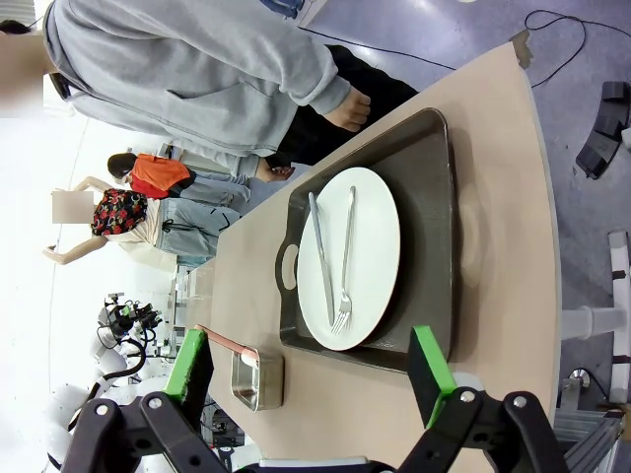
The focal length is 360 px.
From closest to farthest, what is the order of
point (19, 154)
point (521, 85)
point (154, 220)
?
point (521, 85)
point (154, 220)
point (19, 154)

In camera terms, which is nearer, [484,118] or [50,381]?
[484,118]

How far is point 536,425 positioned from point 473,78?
1.273 feet

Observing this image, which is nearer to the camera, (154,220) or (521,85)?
(521,85)

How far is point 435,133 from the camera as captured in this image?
0.403 meters

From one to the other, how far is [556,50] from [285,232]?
3.988 ft

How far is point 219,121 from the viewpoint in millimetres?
654

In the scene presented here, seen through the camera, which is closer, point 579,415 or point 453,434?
point 453,434

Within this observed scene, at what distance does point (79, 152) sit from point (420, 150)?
4.912m

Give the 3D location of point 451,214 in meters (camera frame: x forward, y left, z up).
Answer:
(0.342, -0.135, 0.028)

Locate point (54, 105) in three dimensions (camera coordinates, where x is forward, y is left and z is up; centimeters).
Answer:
(381.2, 369.4, 192.5)

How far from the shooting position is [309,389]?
572 mm

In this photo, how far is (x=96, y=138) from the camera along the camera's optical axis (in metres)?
4.087

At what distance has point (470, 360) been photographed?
1.027ft

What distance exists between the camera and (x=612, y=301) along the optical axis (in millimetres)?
778

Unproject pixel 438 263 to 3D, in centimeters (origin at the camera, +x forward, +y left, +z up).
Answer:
(37.3, -13.2, -2.3)

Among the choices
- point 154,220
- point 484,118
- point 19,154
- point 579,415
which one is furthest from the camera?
point 19,154

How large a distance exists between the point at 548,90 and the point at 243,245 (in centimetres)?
119.7

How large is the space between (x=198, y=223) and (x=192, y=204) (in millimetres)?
119

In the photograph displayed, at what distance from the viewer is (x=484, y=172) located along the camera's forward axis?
1.097 ft

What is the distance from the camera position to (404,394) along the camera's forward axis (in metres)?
0.382

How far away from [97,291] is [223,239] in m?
3.276

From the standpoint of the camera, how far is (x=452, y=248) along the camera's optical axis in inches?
13.19
